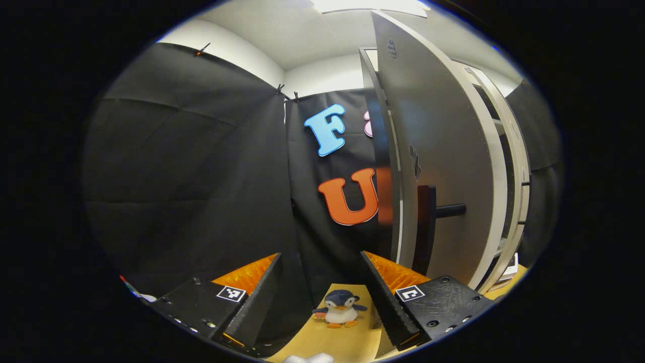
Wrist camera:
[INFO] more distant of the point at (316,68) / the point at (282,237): the point at (316,68)
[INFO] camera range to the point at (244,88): 57.6cm
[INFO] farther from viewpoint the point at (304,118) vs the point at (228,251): the point at (304,118)
